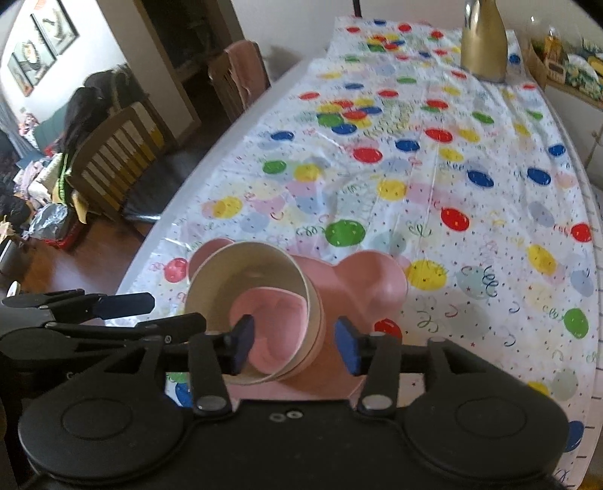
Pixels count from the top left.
depth from camera for the point at [308, 69]
Answer: approx. 70.3 centimeters
How far from the point at [77, 320] is the point at [205, 203]?
Answer: approx. 34.6 centimeters
Where along the depth axis is the point at [77, 320], counting from the camera?
Answer: approx. 16.2 centimeters
What depth does the camera see the point at [278, 308] at?
Answer: approx. 23.8 centimeters
Estimate the distance that separates the point at [494, 200] and the point at [308, 69].
Answer: approx. 65.0 centimeters
closest to cam between the point at [205, 203] and the point at [494, 200]?
Answer: the point at [494, 200]
How much distance separates the camera from the point at [331, 267]?
Answer: approx. 28.1 centimeters
How long would a straight line from the point at [227, 259] to the point at [278, 308] be?
Answer: approx. 6.1 centimeters
